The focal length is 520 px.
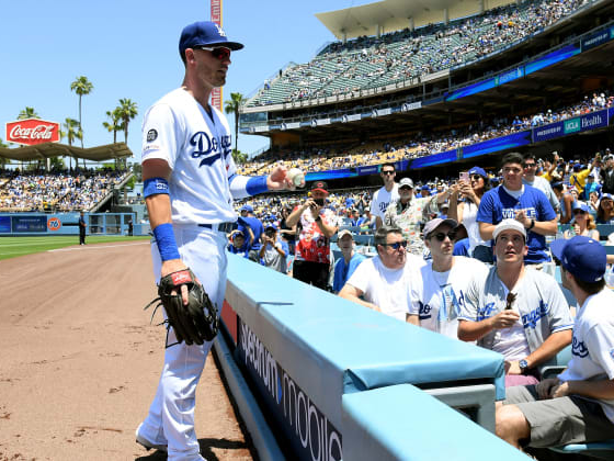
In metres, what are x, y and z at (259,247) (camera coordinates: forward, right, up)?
(9.31, -0.85, -0.30)

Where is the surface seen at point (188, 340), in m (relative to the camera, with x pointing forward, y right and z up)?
(2.17, -0.50, -0.46)

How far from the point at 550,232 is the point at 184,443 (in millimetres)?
3586

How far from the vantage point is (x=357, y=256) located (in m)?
5.71

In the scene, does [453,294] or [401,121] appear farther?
[401,121]

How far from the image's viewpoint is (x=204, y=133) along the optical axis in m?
2.44

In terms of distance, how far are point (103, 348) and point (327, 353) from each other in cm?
448

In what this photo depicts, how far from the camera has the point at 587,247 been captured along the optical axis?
2.53m

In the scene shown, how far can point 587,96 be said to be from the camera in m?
30.2

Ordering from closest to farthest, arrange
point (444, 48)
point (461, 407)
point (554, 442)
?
point (461, 407) < point (554, 442) < point (444, 48)

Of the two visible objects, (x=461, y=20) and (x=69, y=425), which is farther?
(x=461, y=20)

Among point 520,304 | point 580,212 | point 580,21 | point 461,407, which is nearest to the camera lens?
point 461,407

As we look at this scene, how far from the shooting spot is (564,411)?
7.77 feet

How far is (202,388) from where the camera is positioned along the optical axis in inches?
161

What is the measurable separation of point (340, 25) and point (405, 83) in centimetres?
1764

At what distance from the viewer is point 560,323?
9.89ft

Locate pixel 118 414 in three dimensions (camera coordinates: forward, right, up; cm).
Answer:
(342, -124, -121)

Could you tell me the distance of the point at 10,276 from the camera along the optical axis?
40.8 ft

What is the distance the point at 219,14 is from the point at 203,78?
168 feet

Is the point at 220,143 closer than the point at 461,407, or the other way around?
the point at 461,407

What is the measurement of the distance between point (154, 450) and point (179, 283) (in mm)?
1348

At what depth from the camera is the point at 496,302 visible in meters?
3.16

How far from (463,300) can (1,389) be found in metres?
3.44
